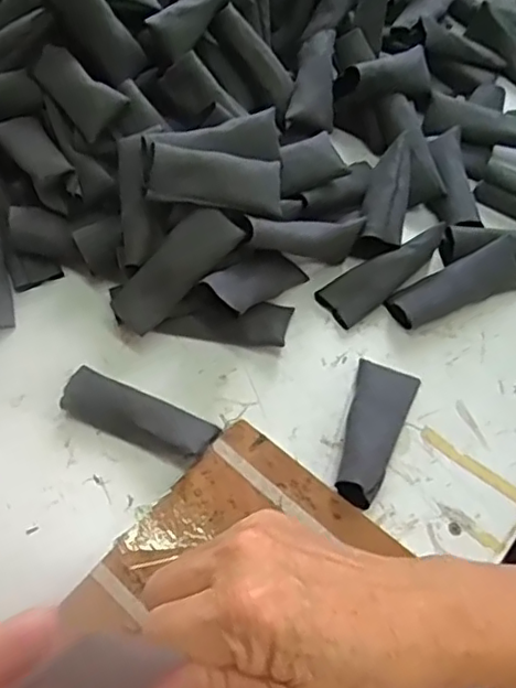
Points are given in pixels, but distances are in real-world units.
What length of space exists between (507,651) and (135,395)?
286 millimetres

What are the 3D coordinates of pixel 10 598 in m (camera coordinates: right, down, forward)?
(-0.150, 0.154, 0.389)

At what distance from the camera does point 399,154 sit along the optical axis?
1.777 ft

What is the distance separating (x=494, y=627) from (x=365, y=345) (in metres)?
0.277

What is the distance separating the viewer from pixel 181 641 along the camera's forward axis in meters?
0.220

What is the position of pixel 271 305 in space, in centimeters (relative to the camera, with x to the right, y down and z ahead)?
(1.0, -3.0, 50.8)

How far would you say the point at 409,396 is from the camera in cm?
47.0

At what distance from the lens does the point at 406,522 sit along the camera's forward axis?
434 millimetres

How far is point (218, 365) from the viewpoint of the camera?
1.605 ft

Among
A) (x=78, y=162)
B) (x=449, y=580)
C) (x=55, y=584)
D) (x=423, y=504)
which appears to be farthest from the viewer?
(x=78, y=162)

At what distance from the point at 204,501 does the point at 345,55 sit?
426 mm

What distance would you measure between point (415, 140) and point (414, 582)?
0.415m

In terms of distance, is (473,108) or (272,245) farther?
(473,108)

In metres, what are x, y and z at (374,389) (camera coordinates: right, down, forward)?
(0.079, 0.031, 0.461)

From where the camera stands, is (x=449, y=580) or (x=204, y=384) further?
(x=204, y=384)

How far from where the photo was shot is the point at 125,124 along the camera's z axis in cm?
50.2

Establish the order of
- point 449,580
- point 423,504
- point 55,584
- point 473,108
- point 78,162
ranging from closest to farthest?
point 449,580 → point 55,584 → point 423,504 → point 78,162 → point 473,108

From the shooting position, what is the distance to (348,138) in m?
0.622

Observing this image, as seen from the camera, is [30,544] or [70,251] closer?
[30,544]

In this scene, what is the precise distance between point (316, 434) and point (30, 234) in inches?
10.31

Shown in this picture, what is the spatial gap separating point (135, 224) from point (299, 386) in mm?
168

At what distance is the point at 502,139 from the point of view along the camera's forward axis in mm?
599

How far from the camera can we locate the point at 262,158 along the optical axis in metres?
0.489
